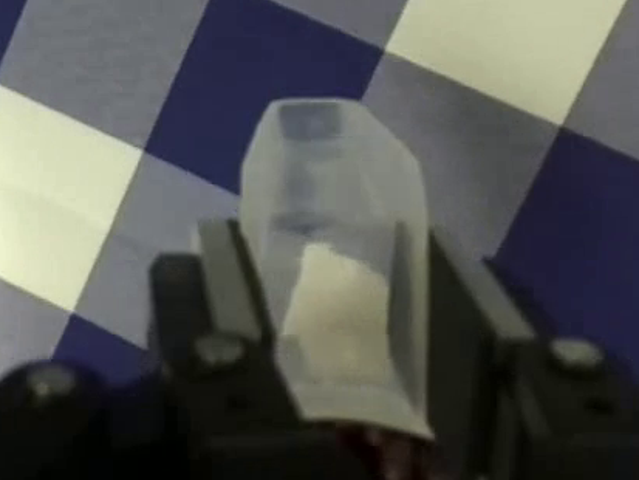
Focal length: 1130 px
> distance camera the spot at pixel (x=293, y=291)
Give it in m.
Roughly 0.16 m from the viewpoint.
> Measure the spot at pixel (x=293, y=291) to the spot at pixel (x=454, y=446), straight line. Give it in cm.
It comes to 3 cm.
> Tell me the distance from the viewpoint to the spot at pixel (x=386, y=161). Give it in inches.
I'd estimate 7 in.
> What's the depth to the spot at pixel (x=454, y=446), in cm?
15 cm or so.
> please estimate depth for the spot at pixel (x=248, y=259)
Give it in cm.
Maybe 16 cm.
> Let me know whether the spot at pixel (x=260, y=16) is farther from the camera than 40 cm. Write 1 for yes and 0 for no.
0
